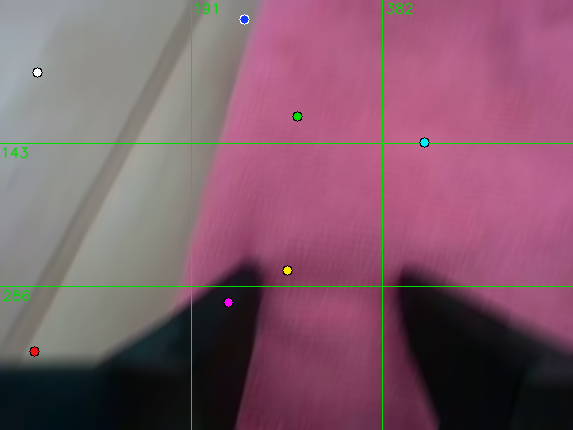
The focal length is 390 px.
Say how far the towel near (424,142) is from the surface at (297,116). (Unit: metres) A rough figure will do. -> approx. 0.04 meters
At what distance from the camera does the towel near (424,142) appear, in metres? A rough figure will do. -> approx. 0.12 meters
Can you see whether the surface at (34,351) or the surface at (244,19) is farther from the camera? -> the surface at (244,19)
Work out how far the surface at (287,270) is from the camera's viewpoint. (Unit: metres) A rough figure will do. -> approx. 0.11 meters
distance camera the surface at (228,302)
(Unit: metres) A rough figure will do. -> approx. 0.08 meters
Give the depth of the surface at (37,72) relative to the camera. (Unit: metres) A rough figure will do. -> approx. 0.13 meters
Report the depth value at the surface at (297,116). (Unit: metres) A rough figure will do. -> approx. 0.12 meters
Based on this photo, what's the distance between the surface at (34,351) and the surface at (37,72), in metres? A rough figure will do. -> approx. 0.09 meters
